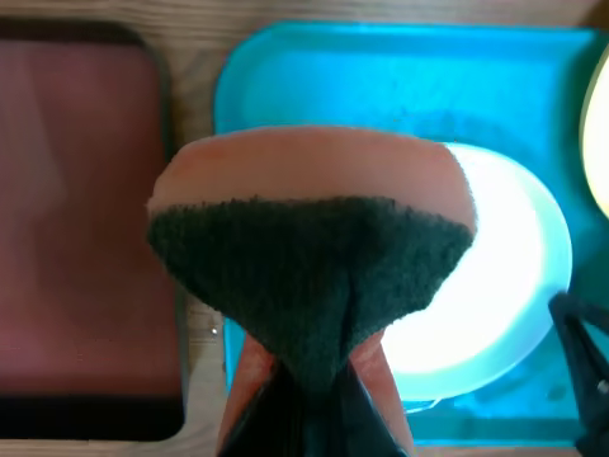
Query: Could you work out the distance between the sponge at (312, 241) and the black-rimmed dark red tray at (33, 191), in centimeters? Round it.
Result: 28cm
Query: At what distance from the camera does the black-rimmed dark red tray at (33, 191) appear, in centimeters? Round it.
Result: 27cm
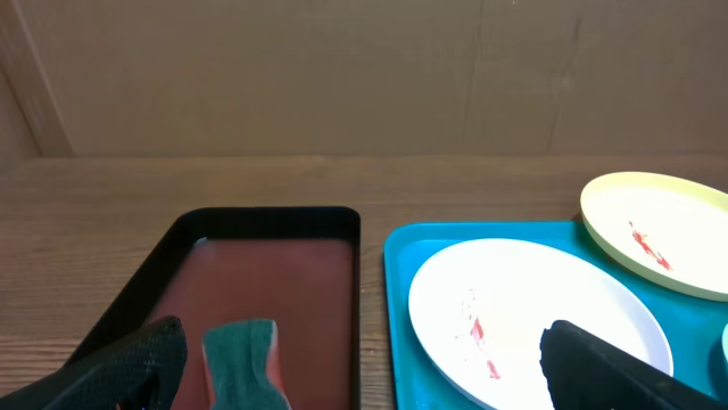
Query: Could you work out the distance between the white plate at (535, 319) and the spot at pixel (328, 91), in centimeters? Round it.
Result: 42cm
Query: At what distance from the camera does the white plate at (535, 319) appear, in centimeters? Round it.
Result: 30cm
